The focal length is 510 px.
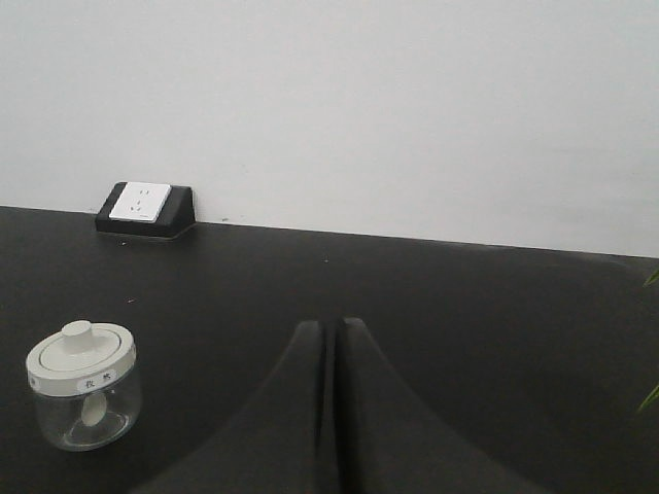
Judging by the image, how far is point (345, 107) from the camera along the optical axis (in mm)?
827

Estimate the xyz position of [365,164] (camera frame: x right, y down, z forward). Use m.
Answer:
(0.061, -0.109, 0.857)

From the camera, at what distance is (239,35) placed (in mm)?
814

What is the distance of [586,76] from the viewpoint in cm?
74.9

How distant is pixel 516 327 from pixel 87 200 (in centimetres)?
81.2

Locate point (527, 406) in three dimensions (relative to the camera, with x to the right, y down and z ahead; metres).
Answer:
(0.187, 0.168, 0.482)

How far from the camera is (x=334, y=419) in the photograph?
0.106 metres

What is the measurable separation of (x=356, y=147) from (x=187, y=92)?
30.4 centimetres

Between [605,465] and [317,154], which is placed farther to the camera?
[317,154]

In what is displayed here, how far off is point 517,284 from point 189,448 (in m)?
0.495

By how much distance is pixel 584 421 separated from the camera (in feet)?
1.520

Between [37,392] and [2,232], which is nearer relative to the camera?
[37,392]

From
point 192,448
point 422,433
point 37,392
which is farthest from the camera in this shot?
point 192,448

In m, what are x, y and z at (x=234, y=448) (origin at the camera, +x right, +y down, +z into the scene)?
(-0.013, 0.031, 0.072)

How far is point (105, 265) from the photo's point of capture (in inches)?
30.02

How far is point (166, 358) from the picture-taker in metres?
0.543

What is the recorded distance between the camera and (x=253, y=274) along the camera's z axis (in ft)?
2.424

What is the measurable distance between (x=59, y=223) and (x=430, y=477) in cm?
99.7

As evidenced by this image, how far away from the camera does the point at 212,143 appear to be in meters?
0.898

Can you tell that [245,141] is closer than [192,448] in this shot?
No

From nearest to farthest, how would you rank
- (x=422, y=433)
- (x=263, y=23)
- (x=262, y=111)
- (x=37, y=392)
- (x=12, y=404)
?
(x=422, y=433) → (x=37, y=392) → (x=12, y=404) → (x=263, y=23) → (x=262, y=111)

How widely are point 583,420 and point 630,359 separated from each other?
0.136m

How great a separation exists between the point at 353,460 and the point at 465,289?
659 mm
